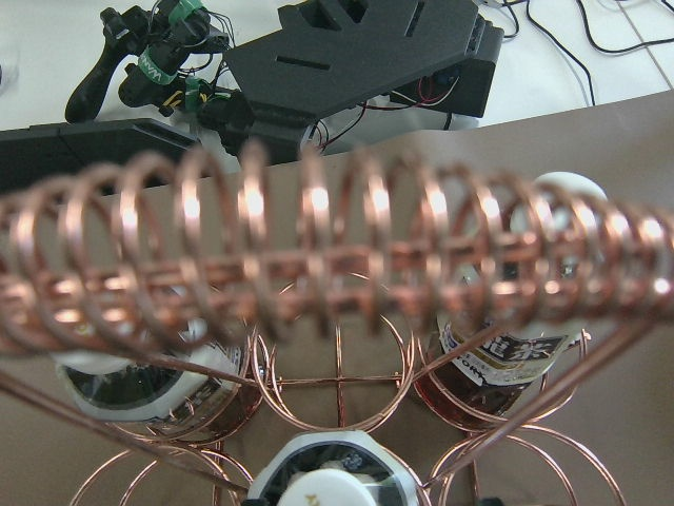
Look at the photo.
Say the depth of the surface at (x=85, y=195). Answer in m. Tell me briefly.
The depth of the surface at (x=85, y=195) is 0.122m.
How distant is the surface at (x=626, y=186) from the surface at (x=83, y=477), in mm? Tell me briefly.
The distance separating the surface at (x=83, y=477) and the surface at (x=626, y=186) is roughly 483mm.
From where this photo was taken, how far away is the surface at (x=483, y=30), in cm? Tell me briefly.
From the viewpoint of this photo, the surface at (x=483, y=30) is 47.6cm away.
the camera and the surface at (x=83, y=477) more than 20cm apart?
yes
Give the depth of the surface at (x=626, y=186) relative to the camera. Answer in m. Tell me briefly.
The range from the camera to the surface at (x=626, y=186) is 0.420m.
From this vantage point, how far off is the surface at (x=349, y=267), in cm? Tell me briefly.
From where the picture was taken, the surface at (x=349, y=267) is about 11.7cm away.
